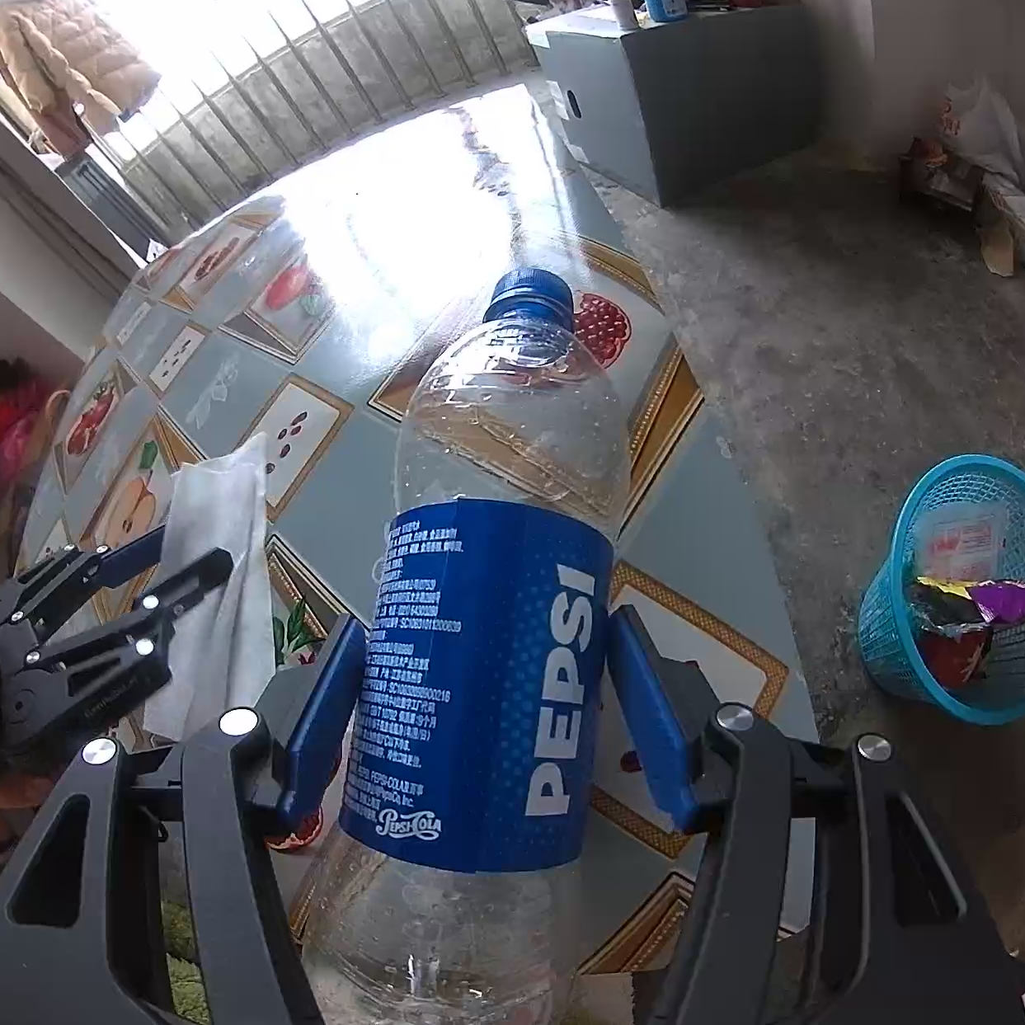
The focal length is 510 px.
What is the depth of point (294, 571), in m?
0.201
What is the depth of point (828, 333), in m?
0.645
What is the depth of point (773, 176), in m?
0.831
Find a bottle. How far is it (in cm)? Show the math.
Position in the image: (444, 911)
Edges: (370, 640), (602, 664)
Size in the image = √((602 - 370)² + (664 - 640)²) = 233 px
Physical size ≈ 5.0 cm
Depth = focal length · physical size / size in the image = 510 · 5.0 / 233 = 10.9 cm
